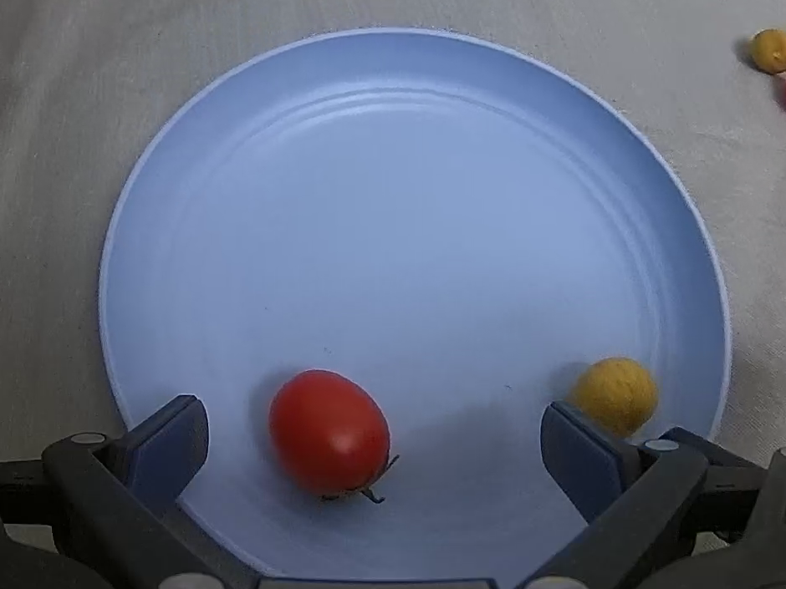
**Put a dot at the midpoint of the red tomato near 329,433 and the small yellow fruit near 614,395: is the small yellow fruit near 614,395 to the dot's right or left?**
right

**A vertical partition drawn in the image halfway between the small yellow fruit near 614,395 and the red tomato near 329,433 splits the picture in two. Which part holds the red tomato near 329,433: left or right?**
left

